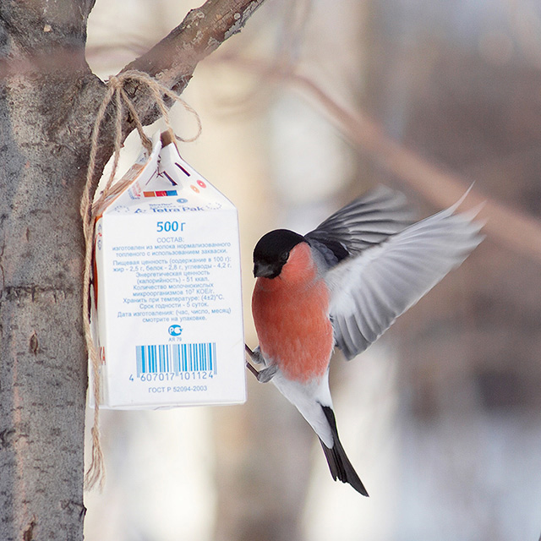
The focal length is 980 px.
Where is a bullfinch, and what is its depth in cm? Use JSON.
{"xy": [346, 296], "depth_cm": 67.8}
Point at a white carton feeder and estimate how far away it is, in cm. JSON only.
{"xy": [166, 289], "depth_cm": 52.2}
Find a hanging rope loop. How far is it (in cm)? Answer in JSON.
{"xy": [90, 215], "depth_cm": 54.9}
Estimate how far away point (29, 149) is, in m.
0.549
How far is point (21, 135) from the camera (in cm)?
55.0
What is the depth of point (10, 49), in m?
0.552
